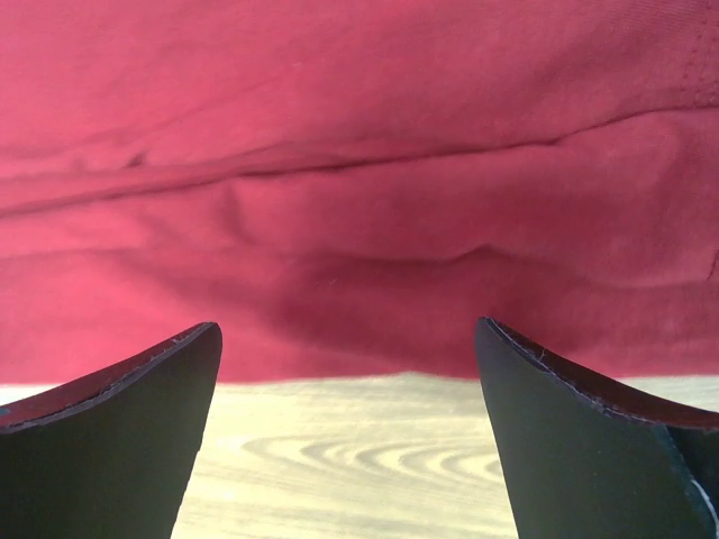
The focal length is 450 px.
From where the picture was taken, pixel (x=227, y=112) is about sixteen centimetres away.
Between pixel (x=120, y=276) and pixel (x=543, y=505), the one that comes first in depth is pixel (x=543, y=505).
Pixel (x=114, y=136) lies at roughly eighteen centimetres from the camera.
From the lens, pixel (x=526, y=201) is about fifteen centimetres away.
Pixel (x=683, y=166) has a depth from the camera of thirteen centimetres.
